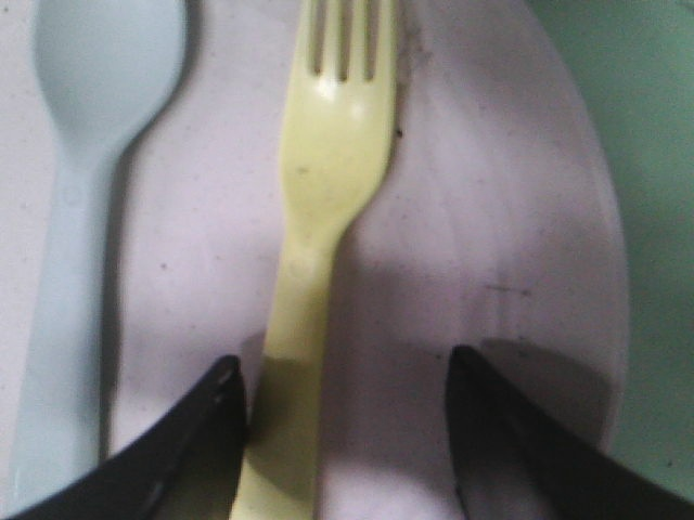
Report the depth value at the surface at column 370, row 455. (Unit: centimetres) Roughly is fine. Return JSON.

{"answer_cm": 13}

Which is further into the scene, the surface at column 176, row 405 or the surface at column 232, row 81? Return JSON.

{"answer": "surface at column 232, row 81"}

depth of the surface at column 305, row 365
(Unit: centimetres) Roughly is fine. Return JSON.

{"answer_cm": 11}

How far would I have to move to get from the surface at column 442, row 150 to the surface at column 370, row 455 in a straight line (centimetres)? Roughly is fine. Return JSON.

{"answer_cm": 8}

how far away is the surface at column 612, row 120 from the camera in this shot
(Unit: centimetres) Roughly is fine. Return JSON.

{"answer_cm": 12}

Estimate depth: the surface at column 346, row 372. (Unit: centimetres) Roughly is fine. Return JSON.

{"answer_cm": 13}

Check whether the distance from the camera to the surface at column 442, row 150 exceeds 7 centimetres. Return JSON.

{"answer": true}

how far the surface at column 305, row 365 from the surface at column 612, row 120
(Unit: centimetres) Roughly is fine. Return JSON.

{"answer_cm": 9}

